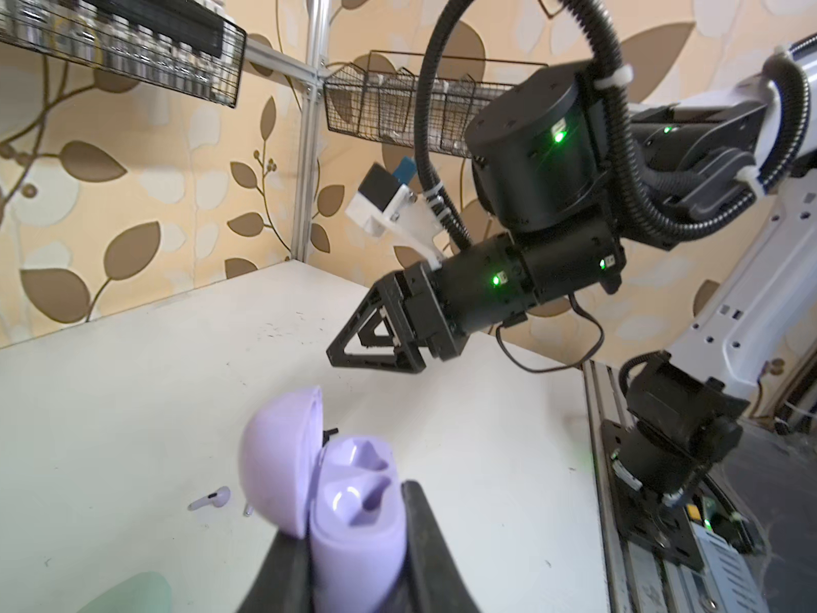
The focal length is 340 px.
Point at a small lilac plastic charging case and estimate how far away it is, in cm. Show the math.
Pixel: (331, 488)
Opposite edges: (282, 531), (393, 462)
Size in pixels = √((393 - 282)² + (531 - 462)²) = 131 px
Actual size ≈ 2.8 cm
Depth = focal length · actual size / size in pixels = 340 · 2.8 / 131 = 7.3 cm
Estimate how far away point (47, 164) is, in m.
0.451
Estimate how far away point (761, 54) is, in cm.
48.0
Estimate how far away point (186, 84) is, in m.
0.416
